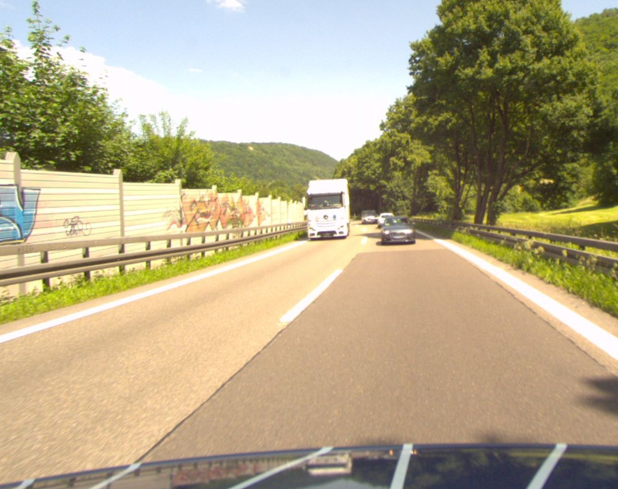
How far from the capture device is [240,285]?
40.5ft

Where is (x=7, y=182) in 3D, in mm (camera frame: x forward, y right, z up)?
(11926, -6499, 1442)

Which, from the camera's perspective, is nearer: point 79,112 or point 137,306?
point 137,306

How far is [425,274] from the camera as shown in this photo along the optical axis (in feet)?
39.9

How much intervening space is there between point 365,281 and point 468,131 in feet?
89.9

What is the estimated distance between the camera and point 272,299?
984 cm

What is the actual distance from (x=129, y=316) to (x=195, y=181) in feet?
49.4

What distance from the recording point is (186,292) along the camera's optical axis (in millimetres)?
12029

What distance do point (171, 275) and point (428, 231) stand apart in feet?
78.3

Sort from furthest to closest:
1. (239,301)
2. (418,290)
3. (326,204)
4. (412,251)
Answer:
(326,204) → (412,251) → (239,301) → (418,290)

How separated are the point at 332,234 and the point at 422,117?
11.1 m

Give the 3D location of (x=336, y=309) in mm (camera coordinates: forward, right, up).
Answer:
(8222, 575, -1147)

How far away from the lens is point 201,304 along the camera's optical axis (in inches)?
395

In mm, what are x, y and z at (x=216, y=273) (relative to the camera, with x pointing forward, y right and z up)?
(15231, -2631, -886)

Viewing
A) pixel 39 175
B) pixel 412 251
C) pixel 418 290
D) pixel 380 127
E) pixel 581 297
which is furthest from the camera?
pixel 380 127

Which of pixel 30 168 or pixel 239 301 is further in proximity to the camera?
pixel 30 168

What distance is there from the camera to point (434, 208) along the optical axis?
63049mm

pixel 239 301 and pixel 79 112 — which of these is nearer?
pixel 239 301

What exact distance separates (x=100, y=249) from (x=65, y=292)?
4.29 ft

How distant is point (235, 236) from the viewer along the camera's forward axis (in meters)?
24.3

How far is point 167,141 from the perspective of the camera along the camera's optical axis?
23781 mm

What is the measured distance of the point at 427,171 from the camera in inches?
2401

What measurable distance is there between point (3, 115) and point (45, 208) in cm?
351
